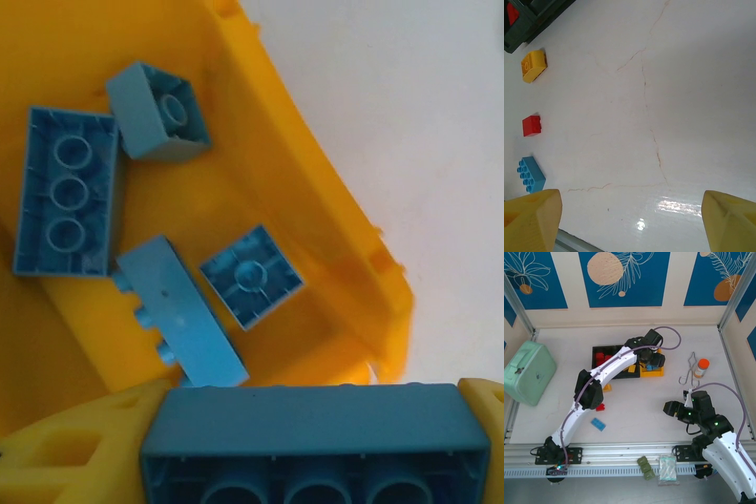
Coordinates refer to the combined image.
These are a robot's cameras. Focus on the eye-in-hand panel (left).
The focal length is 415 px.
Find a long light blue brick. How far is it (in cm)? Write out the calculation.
Location: (310, 425)
Opposite edges: (144, 443), (490, 443)
Size in the image = 490 − 144 = 346 px
Physical size ≈ 6.2 cm
Distance = focal length × physical size ÷ size in the image = 415 × 6.2 ÷ 346 = 7.4 cm
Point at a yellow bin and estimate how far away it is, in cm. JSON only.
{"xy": [320, 199], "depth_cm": 12.5}
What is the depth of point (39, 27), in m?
0.123
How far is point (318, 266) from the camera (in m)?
0.163
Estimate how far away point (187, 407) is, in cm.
8.0
